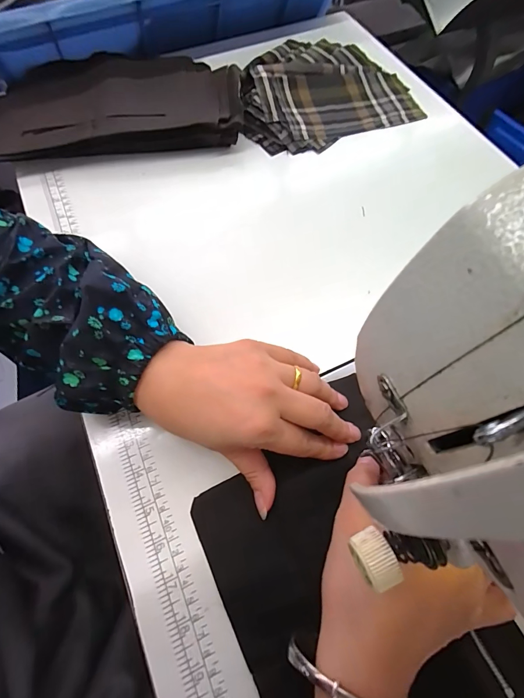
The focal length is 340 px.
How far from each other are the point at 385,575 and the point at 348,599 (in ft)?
0.260

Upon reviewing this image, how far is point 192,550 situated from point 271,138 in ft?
1.425

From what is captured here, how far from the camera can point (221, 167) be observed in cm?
39.6

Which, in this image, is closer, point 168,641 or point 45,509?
point 168,641

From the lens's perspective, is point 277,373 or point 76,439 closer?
point 277,373

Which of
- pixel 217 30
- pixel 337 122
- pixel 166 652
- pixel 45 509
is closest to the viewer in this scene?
pixel 166 652

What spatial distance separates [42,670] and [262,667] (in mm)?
231

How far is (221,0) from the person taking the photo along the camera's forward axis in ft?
1.478

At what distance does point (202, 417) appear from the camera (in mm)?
219

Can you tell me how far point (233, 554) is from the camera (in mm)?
235

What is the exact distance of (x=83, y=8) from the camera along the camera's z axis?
1.282 feet

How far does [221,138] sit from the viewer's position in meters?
0.391

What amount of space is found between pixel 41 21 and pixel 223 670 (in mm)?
642

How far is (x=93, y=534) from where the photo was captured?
390 mm

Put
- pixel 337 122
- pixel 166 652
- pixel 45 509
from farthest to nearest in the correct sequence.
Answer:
1. pixel 337 122
2. pixel 45 509
3. pixel 166 652

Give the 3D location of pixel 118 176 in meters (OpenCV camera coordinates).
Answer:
(-0.163, -0.196, 0.381)

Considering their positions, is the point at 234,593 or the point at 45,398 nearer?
the point at 234,593

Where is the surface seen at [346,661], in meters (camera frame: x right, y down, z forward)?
(0.041, 0.154, 0.167)

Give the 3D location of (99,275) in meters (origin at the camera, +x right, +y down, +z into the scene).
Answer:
(-0.109, -0.049, 0.226)

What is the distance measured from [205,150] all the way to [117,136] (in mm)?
96

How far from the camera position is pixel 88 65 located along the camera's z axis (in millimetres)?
427

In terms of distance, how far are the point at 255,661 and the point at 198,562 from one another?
6.6 centimetres

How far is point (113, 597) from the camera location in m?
0.384
